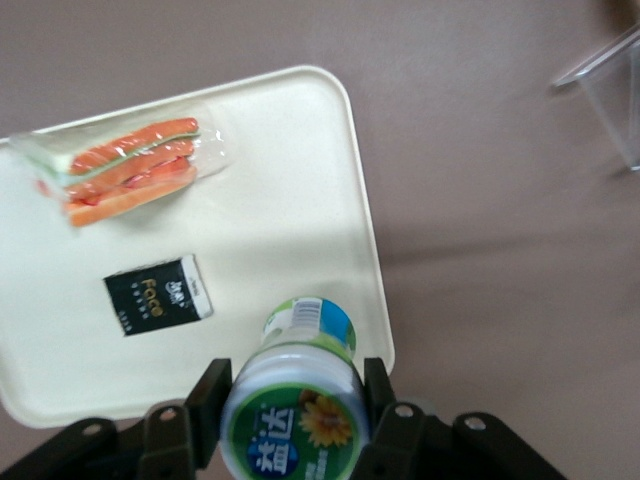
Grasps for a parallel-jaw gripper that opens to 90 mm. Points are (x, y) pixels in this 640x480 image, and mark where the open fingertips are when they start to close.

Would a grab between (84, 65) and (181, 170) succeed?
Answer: No

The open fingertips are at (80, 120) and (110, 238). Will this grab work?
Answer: Yes

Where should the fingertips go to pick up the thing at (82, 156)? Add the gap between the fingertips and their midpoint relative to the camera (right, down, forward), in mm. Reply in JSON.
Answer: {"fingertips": [[70, 121], [102, 238]], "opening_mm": 77, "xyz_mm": [-155, -38, 249]}

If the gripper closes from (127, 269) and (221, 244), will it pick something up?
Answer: No

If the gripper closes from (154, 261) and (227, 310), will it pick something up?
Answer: No

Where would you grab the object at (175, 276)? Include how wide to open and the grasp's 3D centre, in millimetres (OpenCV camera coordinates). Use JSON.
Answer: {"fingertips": [[150, 249], [178, 330]], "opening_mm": 75, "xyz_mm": [-138, 43, 332]}

